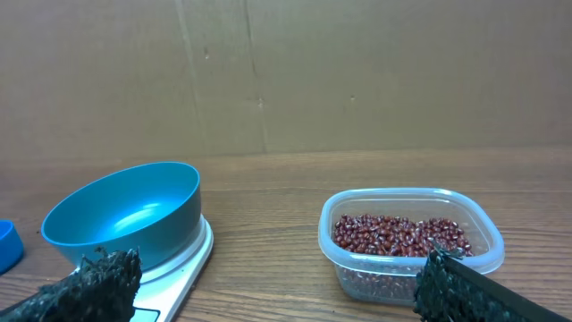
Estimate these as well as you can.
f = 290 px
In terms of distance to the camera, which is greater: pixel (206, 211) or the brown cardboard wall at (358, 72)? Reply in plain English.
Of pixel (206, 211) and the brown cardboard wall at (358, 72), the one sitting further away is the brown cardboard wall at (358, 72).
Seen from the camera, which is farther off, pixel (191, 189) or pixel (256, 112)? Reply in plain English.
Of pixel (191, 189) and pixel (256, 112), the more remote from the camera is pixel (256, 112).
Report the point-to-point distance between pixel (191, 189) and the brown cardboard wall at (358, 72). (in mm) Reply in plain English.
Pixel (191, 189) and the brown cardboard wall at (358, 72) are 379 mm apart.
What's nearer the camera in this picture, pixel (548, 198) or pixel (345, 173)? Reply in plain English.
Of pixel (548, 198) and pixel (345, 173), the lower depth value goes to pixel (548, 198).
